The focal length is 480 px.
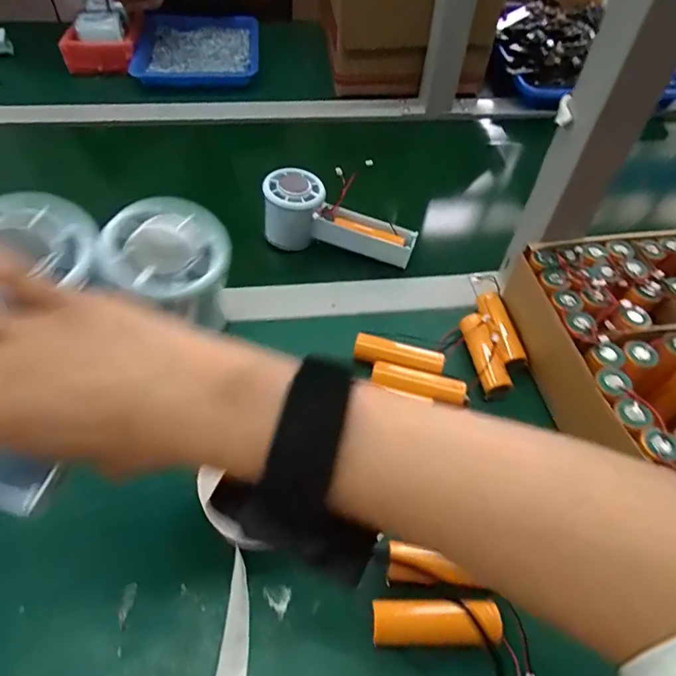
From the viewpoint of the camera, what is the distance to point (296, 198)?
1.433 ft

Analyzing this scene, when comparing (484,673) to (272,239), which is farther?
(272,239)

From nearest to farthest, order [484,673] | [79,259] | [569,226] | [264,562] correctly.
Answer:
[79,259] → [484,673] → [264,562] → [569,226]

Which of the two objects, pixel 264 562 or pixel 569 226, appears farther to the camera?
pixel 569 226

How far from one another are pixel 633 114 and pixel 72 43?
698 millimetres

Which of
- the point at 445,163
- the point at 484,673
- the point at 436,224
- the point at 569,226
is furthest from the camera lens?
the point at 436,224

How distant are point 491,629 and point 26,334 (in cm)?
27.8

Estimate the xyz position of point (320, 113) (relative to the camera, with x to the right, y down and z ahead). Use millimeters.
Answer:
(-23, -295, 626)

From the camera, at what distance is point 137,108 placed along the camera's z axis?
2.093 feet

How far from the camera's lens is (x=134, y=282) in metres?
0.220

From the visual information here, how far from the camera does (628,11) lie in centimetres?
27.3

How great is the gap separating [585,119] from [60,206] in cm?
32.3

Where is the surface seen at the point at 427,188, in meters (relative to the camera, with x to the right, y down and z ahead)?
(0.145, -0.243, 0.775)

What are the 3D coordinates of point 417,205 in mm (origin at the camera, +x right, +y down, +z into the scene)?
(132, -221, 796)

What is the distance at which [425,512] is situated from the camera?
0.531 ft

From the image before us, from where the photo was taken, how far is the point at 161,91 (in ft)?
2.127

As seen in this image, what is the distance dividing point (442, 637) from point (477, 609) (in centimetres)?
2.5

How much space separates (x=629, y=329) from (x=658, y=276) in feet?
0.200

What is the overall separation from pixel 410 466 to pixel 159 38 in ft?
2.767

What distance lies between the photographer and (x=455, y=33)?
1.918 ft

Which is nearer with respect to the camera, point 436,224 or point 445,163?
point 445,163

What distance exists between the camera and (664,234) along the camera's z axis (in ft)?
1.298

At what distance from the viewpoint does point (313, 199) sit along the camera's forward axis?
44.1cm
